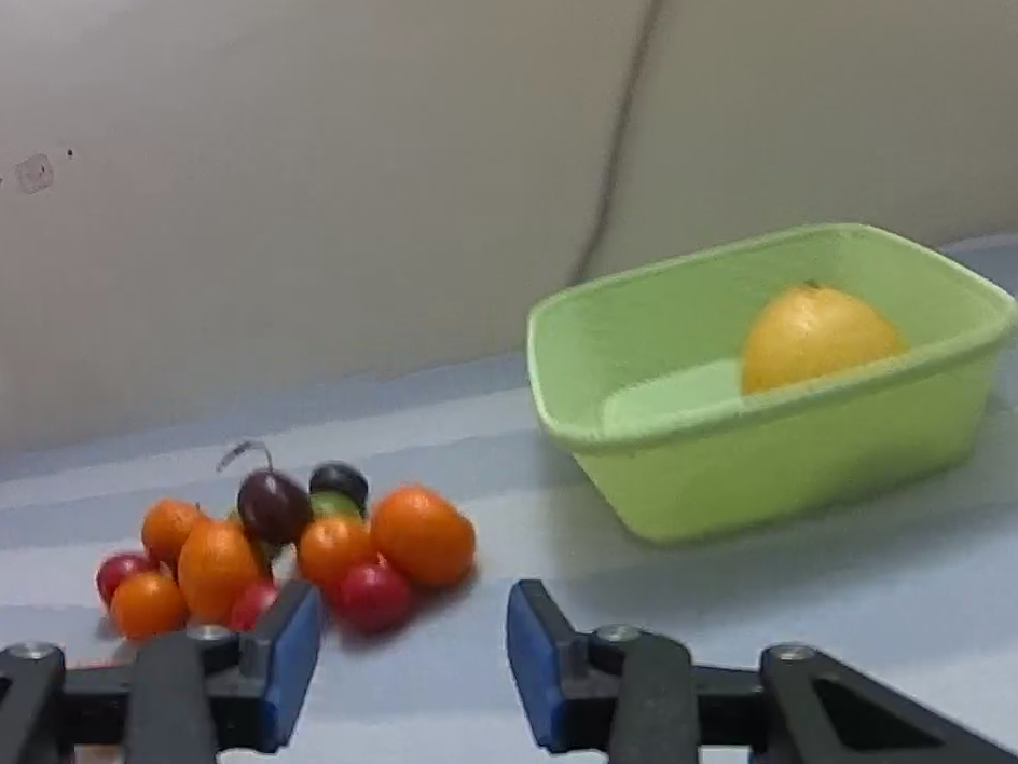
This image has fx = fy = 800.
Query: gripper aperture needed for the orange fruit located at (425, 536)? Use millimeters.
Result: 40 millimeters
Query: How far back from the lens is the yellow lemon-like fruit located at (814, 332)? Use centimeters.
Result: Roughly 24.3 centimeters from the viewpoint.
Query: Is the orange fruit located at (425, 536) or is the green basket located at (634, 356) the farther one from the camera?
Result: The green basket sits farther back.
